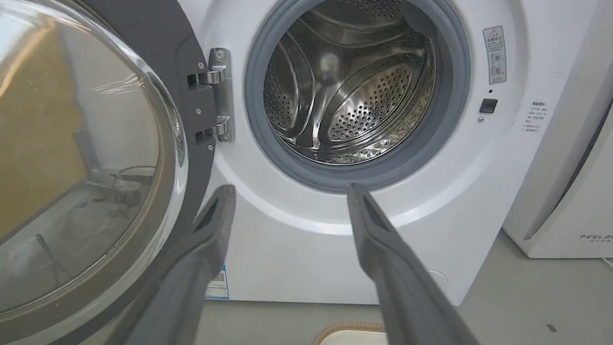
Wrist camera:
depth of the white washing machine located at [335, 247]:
54.2 cm
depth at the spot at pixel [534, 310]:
67.3 cm
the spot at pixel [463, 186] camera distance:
49.0 cm
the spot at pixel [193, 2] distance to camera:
35.2 cm
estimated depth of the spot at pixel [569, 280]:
75.8 cm
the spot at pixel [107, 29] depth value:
25.9 cm
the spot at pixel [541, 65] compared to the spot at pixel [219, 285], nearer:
the spot at pixel [541, 65]
